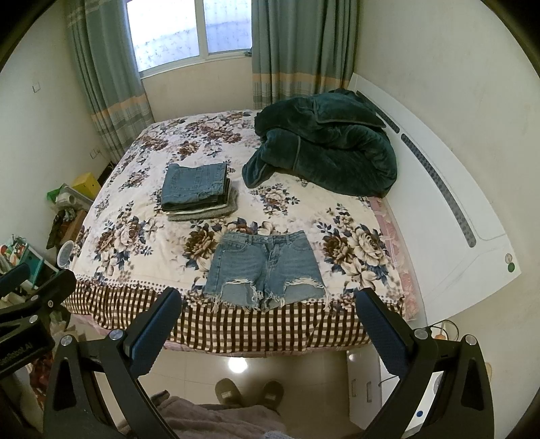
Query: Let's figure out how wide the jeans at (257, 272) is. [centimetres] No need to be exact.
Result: 42 cm
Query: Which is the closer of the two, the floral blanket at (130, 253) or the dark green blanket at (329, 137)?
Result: the floral blanket
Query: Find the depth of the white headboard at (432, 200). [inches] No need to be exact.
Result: 27 in
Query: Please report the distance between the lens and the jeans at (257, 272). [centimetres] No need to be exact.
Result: 76 cm
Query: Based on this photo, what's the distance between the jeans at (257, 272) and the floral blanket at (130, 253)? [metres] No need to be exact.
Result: 0.60 m
